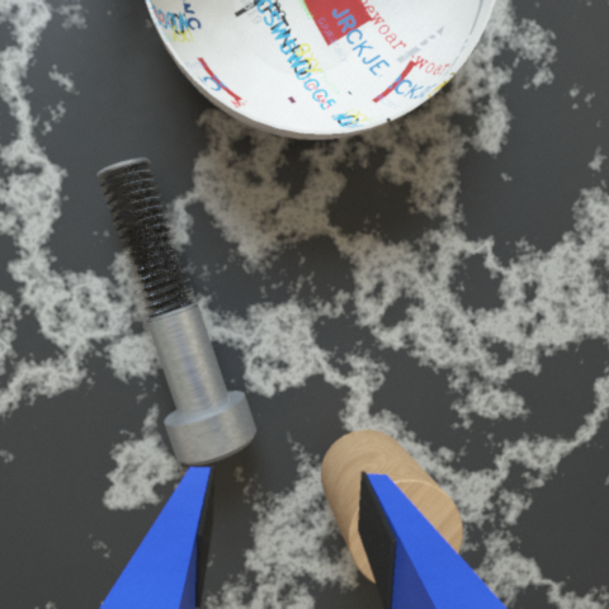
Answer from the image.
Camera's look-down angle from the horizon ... 80°
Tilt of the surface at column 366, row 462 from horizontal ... 90°
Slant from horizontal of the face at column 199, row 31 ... 38°
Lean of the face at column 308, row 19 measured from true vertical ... 90°
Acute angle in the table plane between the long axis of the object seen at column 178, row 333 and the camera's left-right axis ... 73°
